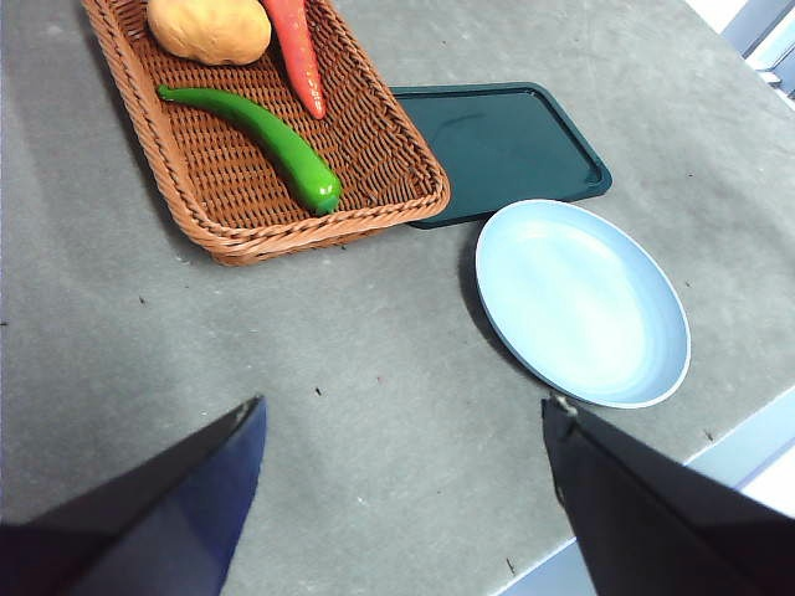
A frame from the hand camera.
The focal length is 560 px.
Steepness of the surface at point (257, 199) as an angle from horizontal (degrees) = 3
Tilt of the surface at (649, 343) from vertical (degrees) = 63
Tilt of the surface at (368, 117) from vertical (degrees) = 27
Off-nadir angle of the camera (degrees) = 38
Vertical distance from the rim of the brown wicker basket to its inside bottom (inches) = 2
